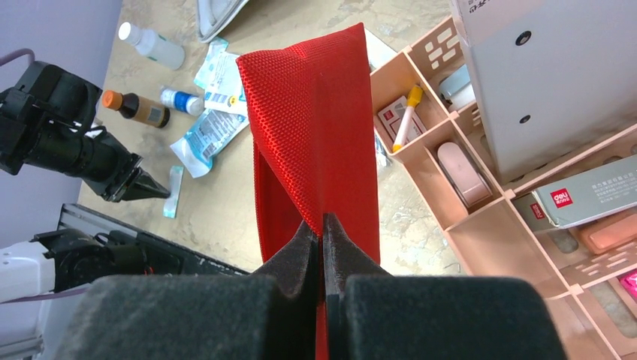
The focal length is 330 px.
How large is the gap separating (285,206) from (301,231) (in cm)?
3.8

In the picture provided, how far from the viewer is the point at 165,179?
22.51 inches

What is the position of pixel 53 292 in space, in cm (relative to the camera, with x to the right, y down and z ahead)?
(-37.1, 14.7, 44.1)

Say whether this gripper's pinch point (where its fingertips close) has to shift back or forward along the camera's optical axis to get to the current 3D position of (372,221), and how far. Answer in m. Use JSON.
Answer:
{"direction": "forward", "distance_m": 0.026}

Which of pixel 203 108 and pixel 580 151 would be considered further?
pixel 203 108

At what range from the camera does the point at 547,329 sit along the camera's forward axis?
0.031 m

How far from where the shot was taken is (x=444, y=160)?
1.033ft

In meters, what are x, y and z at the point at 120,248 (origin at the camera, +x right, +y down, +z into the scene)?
(-0.331, 0.103, 0.524)

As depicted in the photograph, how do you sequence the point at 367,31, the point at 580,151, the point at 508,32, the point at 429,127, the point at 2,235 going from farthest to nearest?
the point at 2,235 > the point at 367,31 > the point at 429,127 > the point at 580,151 > the point at 508,32

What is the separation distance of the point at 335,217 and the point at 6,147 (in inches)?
16.24

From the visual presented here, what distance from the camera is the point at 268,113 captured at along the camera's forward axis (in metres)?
0.102

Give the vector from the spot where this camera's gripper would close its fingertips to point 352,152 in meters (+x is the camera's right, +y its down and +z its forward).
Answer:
(0.015, -0.030, 0.000)

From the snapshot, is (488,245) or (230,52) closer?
(488,245)

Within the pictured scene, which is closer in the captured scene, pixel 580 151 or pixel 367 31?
pixel 580 151

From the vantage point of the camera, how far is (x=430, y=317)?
0.104 feet

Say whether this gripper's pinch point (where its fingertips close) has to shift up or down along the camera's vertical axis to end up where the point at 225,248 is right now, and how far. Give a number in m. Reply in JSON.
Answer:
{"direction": "down", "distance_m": 0.081}

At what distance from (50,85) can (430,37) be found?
1.397 ft

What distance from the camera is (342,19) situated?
0.444 metres

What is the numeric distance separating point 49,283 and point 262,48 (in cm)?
44.0

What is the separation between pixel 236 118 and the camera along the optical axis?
0.493 m

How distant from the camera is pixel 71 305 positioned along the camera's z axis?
2.130 ft

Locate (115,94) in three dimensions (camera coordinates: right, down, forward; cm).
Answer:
(-32.8, -14.3, 50.6)

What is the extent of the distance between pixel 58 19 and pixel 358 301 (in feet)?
2.844

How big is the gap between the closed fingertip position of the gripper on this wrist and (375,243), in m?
0.046

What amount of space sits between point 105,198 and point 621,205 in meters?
0.580

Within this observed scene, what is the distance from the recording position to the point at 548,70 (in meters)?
0.189

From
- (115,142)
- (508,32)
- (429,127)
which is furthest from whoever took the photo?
(115,142)
